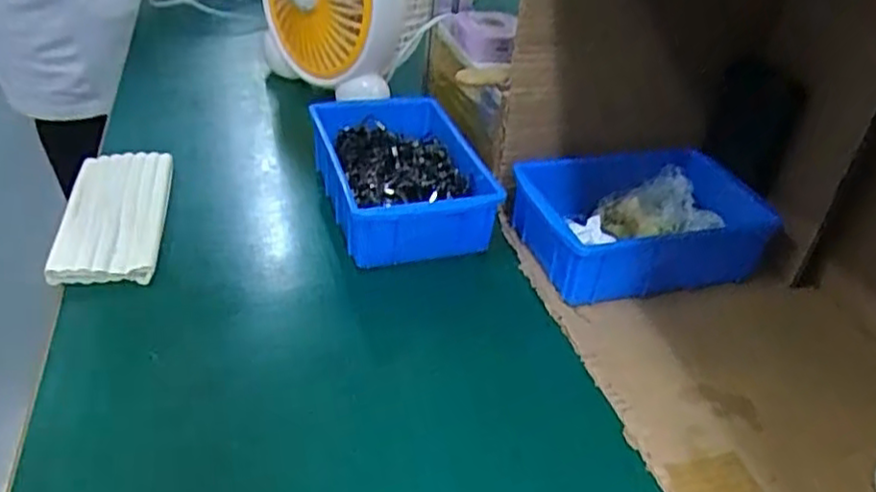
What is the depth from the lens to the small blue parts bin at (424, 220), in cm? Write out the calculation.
Opposite edges: (324, 189), (504, 189)
True size across the line of sight ≈ 16.7 cm
Size in the image = 504 - 324 = 180 px
Focal length ≈ 690 px
Distance from the camera = focal length * true size / size in the image = 690 * 16.7 / 180 = 64.0 cm
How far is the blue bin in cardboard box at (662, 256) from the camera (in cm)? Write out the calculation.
Opposite edges: (520, 238), (778, 216)
True size across the line of sight ≈ 22.9 cm
Size in the image = sqrt((778 - 520)^2 + (238 - 216)^2) = 259 px
Distance from the camera = focal length * true size / size in the image = 690 * 22.9 / 259 = 61.0 cm
